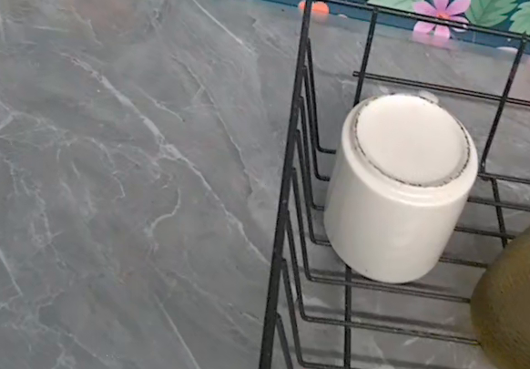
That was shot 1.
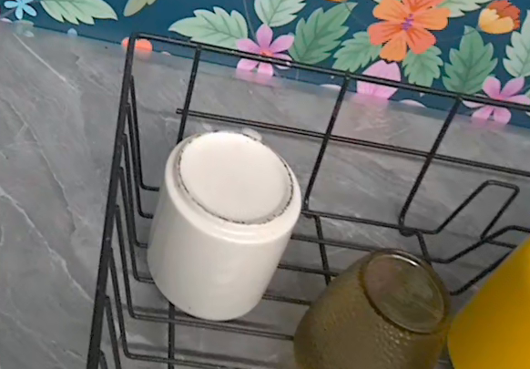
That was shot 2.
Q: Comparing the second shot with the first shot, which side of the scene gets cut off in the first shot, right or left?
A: Right.
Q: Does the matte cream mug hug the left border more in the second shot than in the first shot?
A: Yes.
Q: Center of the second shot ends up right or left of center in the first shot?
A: Right.
